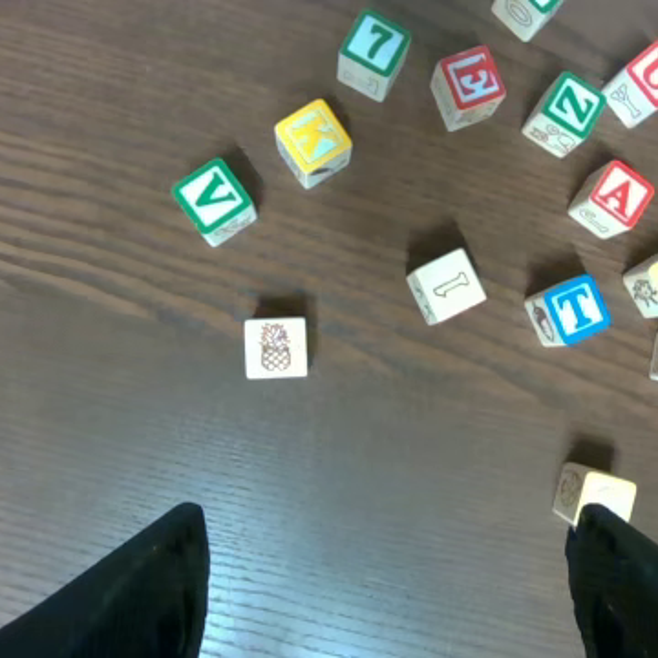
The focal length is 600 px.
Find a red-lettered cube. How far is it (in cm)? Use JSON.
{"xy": [609, 203], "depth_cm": 32.4}
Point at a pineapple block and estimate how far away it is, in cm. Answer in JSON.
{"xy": [276, 335], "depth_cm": 29.9}
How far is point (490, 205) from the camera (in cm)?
34.8
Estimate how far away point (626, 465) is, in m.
0.350
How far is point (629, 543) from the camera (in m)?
0.077
